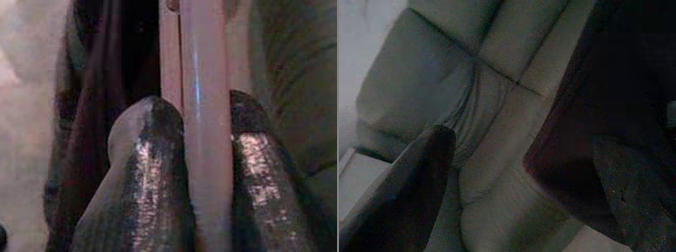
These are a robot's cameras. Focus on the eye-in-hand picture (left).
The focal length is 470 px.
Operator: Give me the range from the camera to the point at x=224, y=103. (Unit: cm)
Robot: 6.9 cm
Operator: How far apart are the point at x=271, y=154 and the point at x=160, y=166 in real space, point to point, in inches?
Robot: 0.6 in
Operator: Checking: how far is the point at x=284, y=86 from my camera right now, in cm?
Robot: 62.6 cm
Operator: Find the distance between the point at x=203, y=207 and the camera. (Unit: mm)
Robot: 65 mm
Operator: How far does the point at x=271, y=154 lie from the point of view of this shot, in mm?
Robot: 69 mm
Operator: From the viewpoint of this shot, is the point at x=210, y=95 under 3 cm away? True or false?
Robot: false
